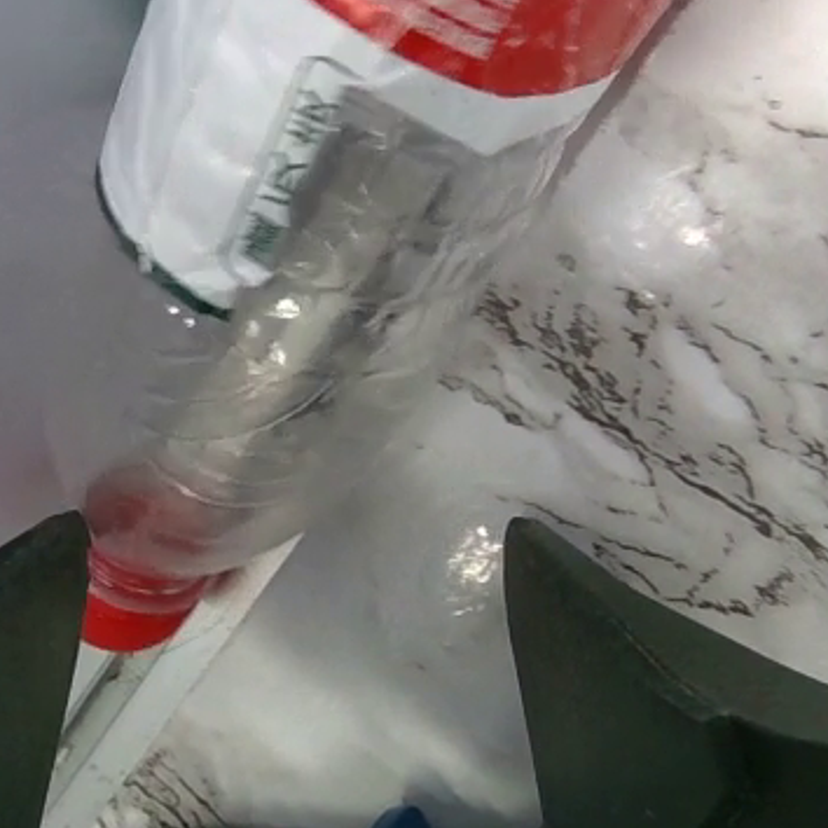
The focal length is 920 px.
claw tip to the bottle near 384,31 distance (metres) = 0.08
